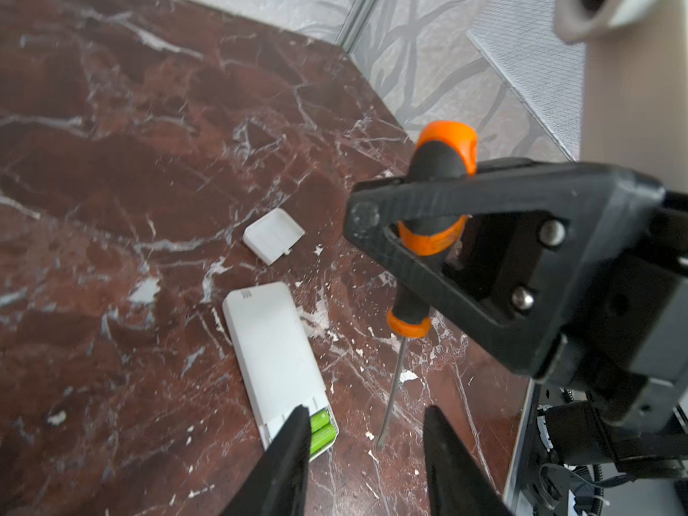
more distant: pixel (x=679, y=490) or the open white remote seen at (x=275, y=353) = Pixel (x=679, y=490).
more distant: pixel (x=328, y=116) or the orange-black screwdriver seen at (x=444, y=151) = Pixel (x=328, y=116).
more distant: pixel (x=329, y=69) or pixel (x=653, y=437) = Pixel (x=329, y=69).
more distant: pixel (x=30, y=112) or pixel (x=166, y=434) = Pixel (x=30, y=112).
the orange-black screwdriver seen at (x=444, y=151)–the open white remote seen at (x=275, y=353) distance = 7.5 inches.
